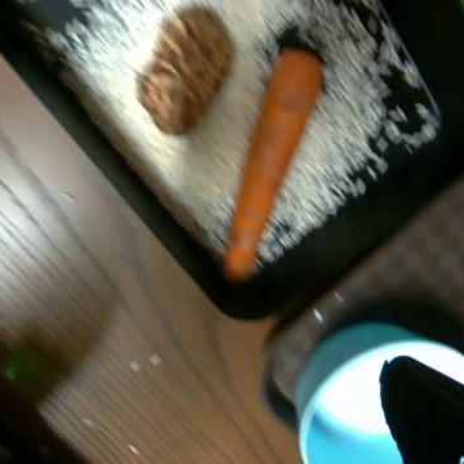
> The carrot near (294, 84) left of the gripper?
no
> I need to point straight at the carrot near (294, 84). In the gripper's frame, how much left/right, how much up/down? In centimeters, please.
5.5cm to the right / 4.7cm up
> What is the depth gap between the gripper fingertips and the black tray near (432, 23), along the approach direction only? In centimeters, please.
roughly 16.8cm
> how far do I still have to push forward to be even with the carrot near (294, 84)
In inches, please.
roughly 5.9in
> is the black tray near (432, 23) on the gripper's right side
yes
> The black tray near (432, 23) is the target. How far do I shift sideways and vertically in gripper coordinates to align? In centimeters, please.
12.7cm to the right / 7.5cm up
